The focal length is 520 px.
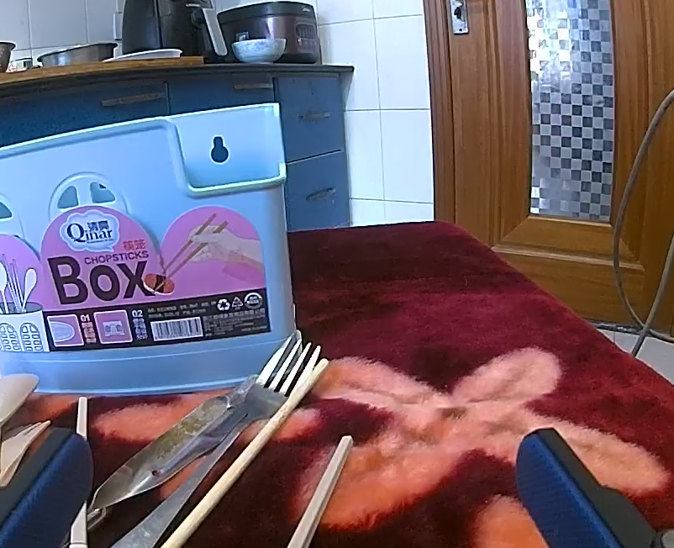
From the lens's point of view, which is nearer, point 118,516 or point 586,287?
point 118,516

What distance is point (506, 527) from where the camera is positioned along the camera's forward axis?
14.8 cm

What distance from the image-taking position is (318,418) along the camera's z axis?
22.6cm

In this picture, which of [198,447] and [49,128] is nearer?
[198,447]

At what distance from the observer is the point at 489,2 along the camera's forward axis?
52.44 inches

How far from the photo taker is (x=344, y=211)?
1731 mm

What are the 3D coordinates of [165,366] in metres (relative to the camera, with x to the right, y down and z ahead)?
(-0.091, 0.050, 0.261)

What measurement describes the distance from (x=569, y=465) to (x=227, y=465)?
0.142 metres

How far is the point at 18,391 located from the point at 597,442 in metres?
0.267

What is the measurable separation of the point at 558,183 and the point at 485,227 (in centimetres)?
27.6

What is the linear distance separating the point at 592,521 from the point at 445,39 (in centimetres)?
158.1

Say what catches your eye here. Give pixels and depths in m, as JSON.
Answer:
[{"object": "blanket", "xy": [467, 308], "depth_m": 0.346}]

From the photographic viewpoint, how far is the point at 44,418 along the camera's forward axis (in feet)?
0.745

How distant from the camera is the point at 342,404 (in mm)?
237

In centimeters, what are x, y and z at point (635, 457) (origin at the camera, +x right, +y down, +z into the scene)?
(12.0, 7.1, 17.0)

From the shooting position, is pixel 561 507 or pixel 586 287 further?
pixel 586 287

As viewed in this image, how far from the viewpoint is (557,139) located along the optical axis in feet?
4.575

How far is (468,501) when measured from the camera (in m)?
0.164
